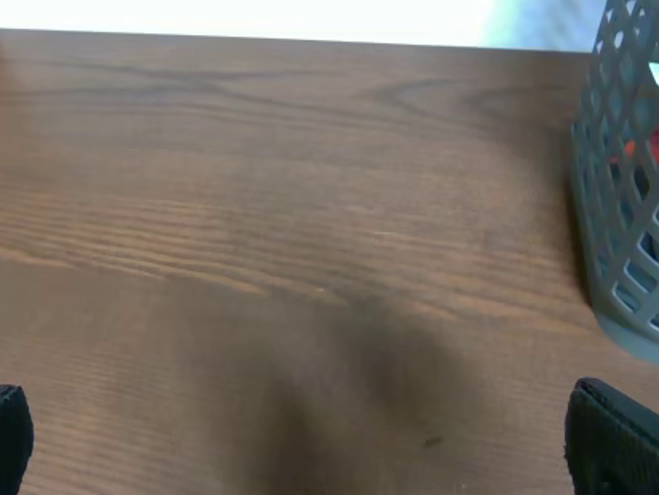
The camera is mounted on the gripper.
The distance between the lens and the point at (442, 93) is 21.0 inches.
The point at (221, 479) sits 11.7 inches from the camera.
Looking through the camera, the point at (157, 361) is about 13.5 inches away.
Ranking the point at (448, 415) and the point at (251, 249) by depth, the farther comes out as the point at (251, 249).
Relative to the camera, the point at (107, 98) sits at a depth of 20.9 inches.
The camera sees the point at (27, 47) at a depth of 23.6 inches.
